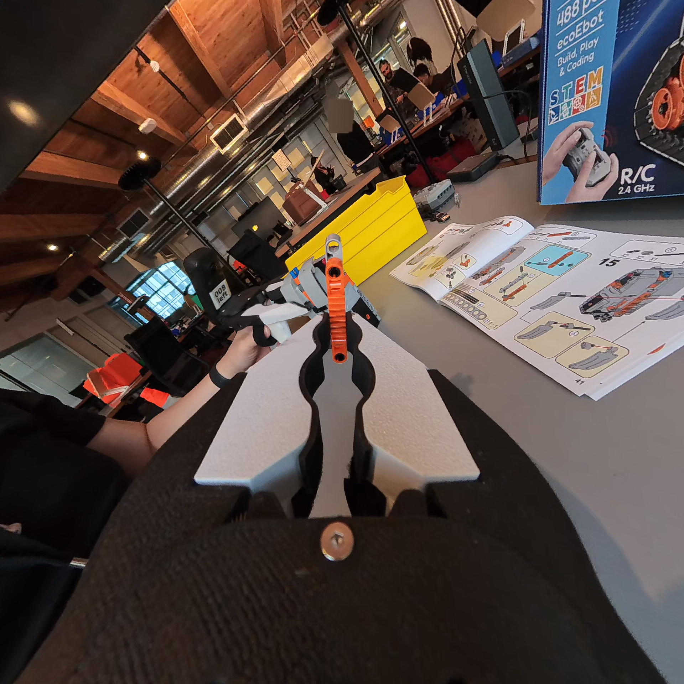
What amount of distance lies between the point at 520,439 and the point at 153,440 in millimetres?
492

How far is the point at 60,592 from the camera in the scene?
234 mm

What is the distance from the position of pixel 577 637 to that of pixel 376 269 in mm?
524

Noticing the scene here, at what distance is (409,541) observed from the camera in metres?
0.05

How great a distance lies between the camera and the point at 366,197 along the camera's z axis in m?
0.66

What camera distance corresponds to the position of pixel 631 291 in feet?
0.60

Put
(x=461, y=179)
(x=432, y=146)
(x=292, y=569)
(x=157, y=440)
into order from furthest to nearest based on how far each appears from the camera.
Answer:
(x=432, y=146), (x=461, y=179), (x=157, y=440), (x=292, y=569)

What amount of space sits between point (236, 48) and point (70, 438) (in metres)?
6.49

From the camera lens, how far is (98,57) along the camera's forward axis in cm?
227.2

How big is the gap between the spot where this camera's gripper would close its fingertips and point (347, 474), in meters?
0.14

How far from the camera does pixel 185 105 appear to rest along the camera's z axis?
4788mm

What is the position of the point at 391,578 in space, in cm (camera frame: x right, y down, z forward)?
(0.8, 3.8, 4.6)

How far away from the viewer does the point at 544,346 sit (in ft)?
0.64

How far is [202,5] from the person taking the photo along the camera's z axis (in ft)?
11.36

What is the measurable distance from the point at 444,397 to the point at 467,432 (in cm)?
1.3

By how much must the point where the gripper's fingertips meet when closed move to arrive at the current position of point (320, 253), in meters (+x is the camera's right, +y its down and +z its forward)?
(-0.034, -0.137, 0.334)

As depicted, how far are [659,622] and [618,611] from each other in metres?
0.01

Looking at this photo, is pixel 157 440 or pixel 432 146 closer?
pixel 157 440

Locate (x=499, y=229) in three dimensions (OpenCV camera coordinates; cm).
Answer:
(17.5, -12.5, 31.9)

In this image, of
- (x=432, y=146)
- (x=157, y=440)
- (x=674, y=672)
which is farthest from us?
(x=432, y=146)

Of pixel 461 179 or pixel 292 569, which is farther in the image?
pixel 461 179

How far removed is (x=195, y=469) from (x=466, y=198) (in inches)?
23.41

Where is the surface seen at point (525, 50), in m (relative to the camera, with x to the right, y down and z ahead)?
(0.942, -1.497, 1.475)

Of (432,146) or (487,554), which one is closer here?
(487,554)

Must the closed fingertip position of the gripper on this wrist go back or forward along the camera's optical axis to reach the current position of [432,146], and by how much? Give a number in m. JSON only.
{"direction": "forward", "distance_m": 3.197}

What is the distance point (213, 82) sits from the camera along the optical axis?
15.546 ft

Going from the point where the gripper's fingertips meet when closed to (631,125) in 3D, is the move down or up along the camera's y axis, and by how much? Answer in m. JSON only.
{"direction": "up", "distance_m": 0.137}
